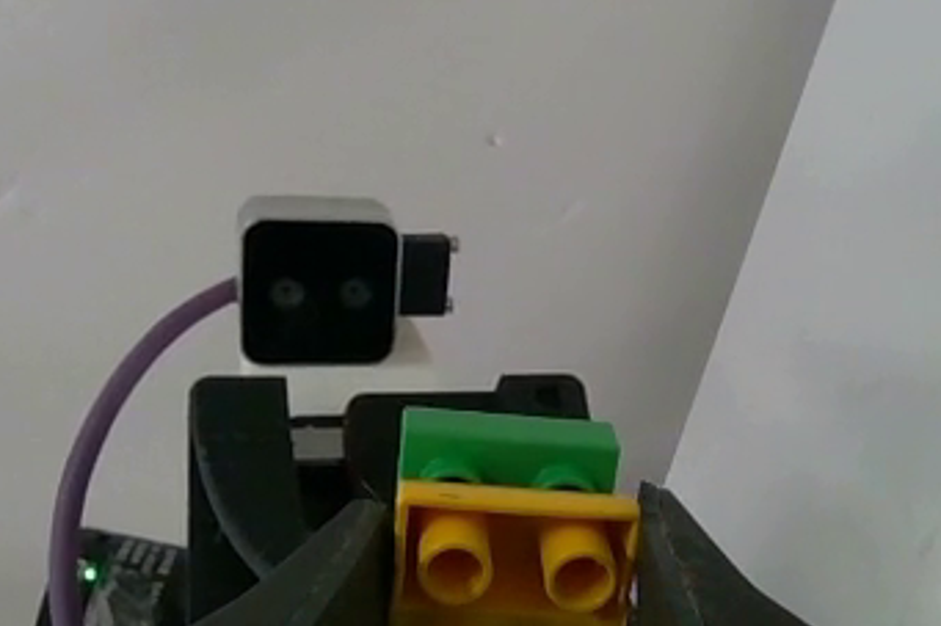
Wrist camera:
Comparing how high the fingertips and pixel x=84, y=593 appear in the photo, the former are higher.
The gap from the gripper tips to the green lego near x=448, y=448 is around 1.3 centimetres.
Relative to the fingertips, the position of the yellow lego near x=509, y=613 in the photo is lower.
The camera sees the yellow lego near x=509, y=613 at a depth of 14.3 centimetres.
